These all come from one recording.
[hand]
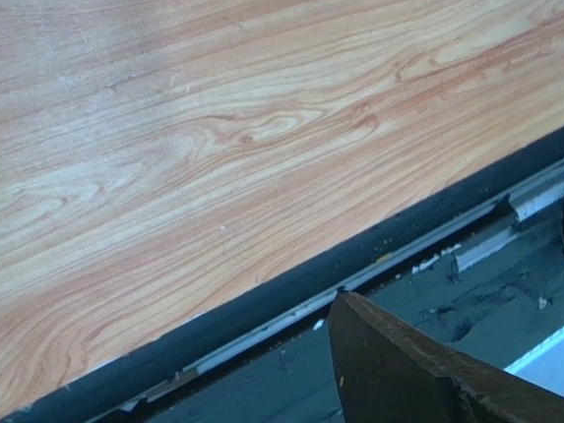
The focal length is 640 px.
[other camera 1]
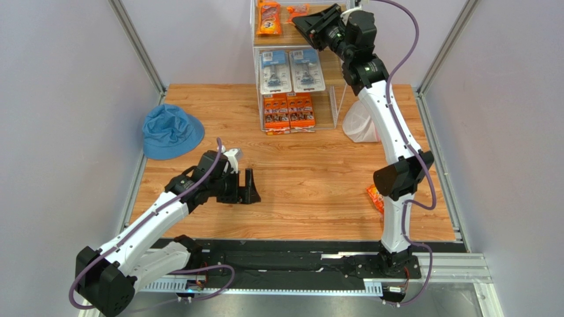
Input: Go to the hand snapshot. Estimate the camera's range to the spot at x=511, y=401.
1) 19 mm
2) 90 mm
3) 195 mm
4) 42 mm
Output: 2)
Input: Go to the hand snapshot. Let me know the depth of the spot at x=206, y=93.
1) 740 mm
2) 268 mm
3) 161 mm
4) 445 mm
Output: 2)
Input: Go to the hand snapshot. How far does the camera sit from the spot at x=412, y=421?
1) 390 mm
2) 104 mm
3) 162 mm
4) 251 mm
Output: 2)
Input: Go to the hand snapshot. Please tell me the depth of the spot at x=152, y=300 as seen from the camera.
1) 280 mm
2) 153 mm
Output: 1)
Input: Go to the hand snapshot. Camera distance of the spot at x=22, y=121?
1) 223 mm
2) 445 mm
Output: 1)
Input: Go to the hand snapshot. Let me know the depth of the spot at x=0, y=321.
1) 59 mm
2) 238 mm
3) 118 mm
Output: 2)
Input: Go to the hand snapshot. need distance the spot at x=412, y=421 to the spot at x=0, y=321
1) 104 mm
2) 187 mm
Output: 2)
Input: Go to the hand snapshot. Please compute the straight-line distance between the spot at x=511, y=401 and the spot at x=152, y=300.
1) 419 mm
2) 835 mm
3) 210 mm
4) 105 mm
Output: 3)
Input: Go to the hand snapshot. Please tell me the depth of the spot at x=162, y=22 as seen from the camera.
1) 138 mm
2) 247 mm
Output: 2)
